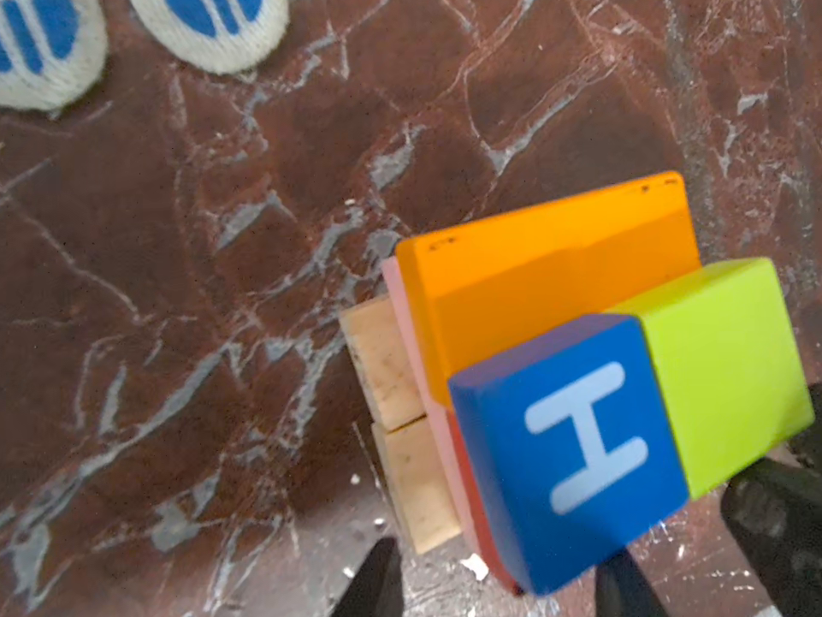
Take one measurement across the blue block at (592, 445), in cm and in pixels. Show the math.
Actual span ≈ 3.2 cm
Edges: (476, 482), (668, 422)
Span in pixels = sqrt((668 - 476)^2 + (482 - 422)^2) = 201 px
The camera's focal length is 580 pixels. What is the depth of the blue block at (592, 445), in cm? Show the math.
Depth = focal length * actual span / span in pixels = 580 * 3.2 / 201 = 9.2 cm
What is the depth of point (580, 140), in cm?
16.0
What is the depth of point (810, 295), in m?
0.191
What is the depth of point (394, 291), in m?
0.118
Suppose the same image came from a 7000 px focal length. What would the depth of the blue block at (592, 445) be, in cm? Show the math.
Depth = focal length * actual span / span in pixels = 7000 * 3.2 / 201 = 111.4 cm
